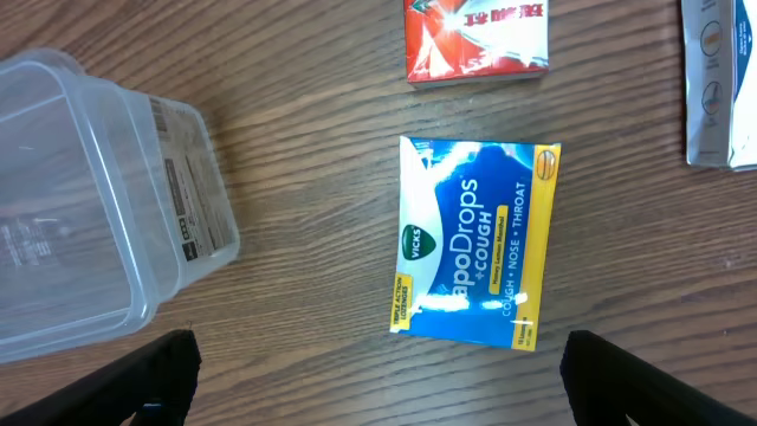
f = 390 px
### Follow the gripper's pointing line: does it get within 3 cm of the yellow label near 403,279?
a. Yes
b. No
b. No

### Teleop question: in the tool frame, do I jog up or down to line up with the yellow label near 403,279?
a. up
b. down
b. down

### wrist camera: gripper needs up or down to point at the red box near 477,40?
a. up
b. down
a. up

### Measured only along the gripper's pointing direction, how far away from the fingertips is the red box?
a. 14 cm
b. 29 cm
a. 14 cm

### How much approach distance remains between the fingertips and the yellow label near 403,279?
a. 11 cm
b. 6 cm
a. 11 cm

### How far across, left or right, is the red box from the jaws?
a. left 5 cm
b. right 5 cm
b. right 5 cm

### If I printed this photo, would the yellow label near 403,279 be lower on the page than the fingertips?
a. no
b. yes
a. no

